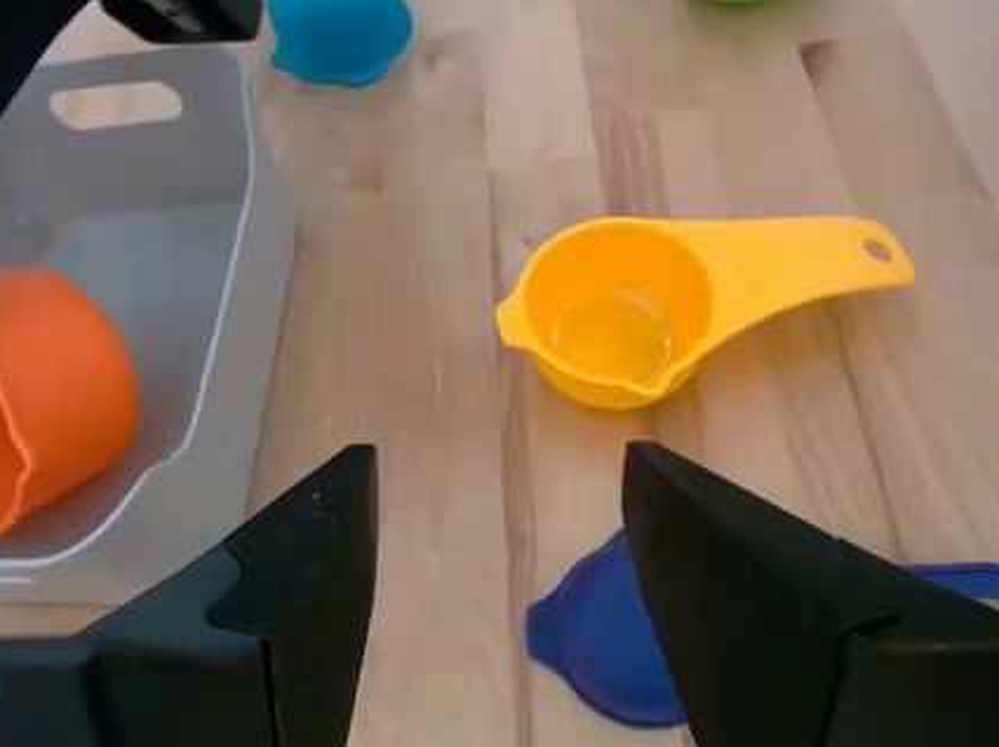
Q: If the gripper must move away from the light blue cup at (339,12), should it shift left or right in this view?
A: Right.
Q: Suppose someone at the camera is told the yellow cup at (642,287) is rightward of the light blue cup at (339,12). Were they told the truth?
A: Yes.
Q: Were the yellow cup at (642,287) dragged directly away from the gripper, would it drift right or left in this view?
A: Right.
